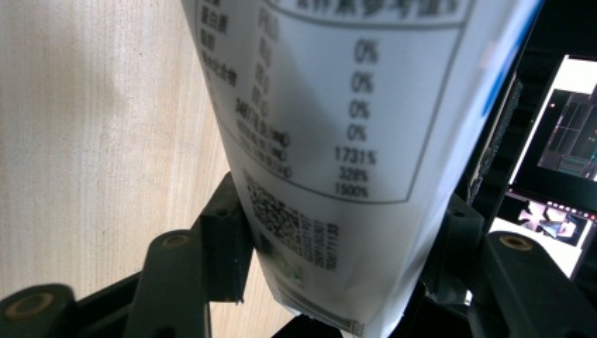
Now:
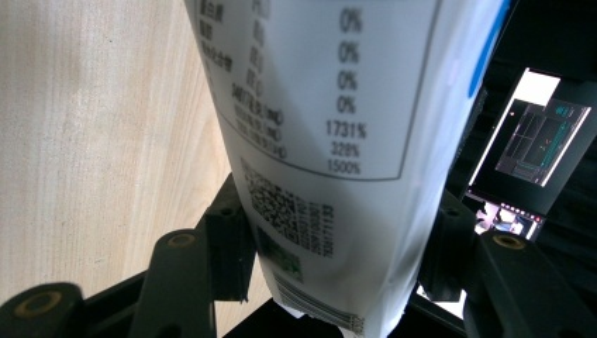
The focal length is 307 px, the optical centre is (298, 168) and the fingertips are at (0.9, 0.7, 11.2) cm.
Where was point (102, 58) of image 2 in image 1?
[133, 71]
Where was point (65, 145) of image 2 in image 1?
[103, 156]
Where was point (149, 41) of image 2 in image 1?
[176, 52]
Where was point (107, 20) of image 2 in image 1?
[137, 34]
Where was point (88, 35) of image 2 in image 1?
[119, 50]
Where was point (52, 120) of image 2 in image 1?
[91, 132]
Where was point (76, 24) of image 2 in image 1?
[109, 40]
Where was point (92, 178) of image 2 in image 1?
[128, 187]
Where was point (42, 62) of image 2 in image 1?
[80, 78]
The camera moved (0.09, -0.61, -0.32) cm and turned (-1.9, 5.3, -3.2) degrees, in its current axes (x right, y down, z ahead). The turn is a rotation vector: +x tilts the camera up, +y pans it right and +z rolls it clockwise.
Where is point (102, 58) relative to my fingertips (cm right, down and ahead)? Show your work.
Same point in image 1: (133, 71)
Lens distortion: small
With the camera's turn undone = (133, 71) rotated by (1.9, -5.3, 3.2) degrees = (99, 43)
Shift in y = 43 - 58 = -15 px
Pixels from centre = 43 - 168 = -125 px
Depth = (focal length × move down - pixels from centre × move ahead) / shift = (307 × (-0.61) - (-125) × (-0.32)) / (-15) = (-187.27 - 40) / (-15) = -227.27 / (-15) = 15.2 cm
Right of the camera = (x - centre x) × depth / focal length = (102 - 298) × 15.2 / 307 = -9.7 cm
Down from the camera = (y - centre y) × depth / focal length = (58 - 168) × 15.2 / 307 = -5.4 cm
Offset = (right, down, depth) - fingertips = (-9.7, -5.4, 15.2) - (0.9, 0.7, 11.2) = (-10.6, -6.1, 4.0) cm
Between the fingers? no
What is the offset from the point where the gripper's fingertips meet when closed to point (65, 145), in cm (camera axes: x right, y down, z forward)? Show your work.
Same point in image 1: (103, 156)
Lens distortion: small
With the camera's turn undone = (103, 156) rotated by (1.9, -5.3, 3.2) degrees = (61, 132)
Shift in y = 132 - 145 = -13 px
Pixels from centre = 132 - 168 = -36 px
Depth = (focal length × move down - pixels from centre × move ahead) / shift = (307 × (-0.61) - (-36) × (-0.32)) / (-13) = (-187.27 - 11.52) / (-13) = -198.79 / (-13) = 15.3 cm
Right of the camera = (x - centre x) × depth / focal length = (65 - 298) × 15.3 / 307 = -11.6 cm
Down from the camera = (y - centre y) × depth / focal length = (145 - 168) × 15.3 / 307 = -1.1 cm
Offset = (right, down, depth) - fingertips = (-11.6, -1.1, 15.3) - (0.9, 0.7, 11.2) = (-12.5, -1.8, 4.1) cm
Between the fingers? no
